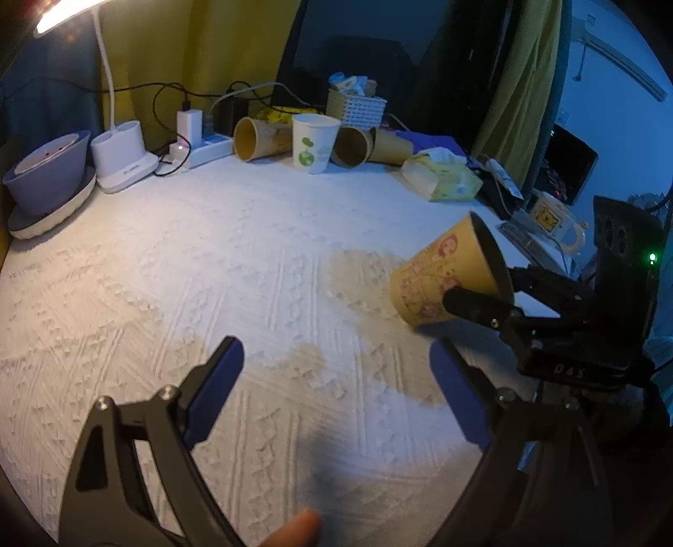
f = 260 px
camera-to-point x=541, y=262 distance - 322 mm
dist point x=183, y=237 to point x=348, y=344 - 185 mm
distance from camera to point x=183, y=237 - 221 mm
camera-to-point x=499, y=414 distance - 62 mm
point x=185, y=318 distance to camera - 165 mm
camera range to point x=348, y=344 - 183 mm
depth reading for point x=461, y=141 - 913 mm
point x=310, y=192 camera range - 326 mm
